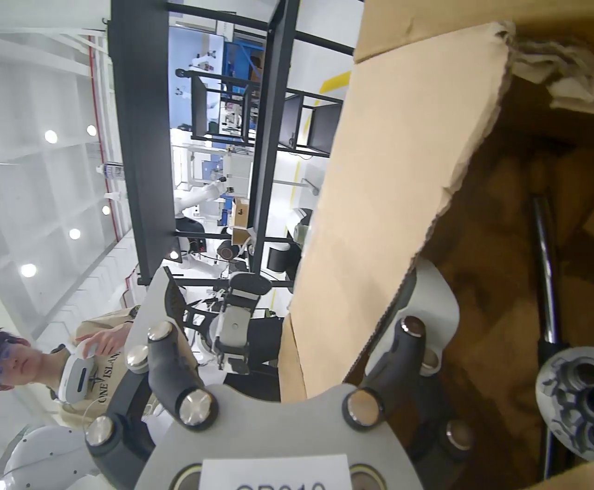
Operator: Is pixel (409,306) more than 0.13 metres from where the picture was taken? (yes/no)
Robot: no
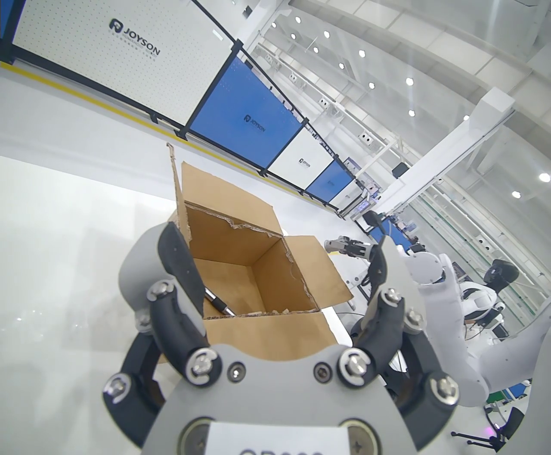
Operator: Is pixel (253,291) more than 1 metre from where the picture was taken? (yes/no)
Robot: no
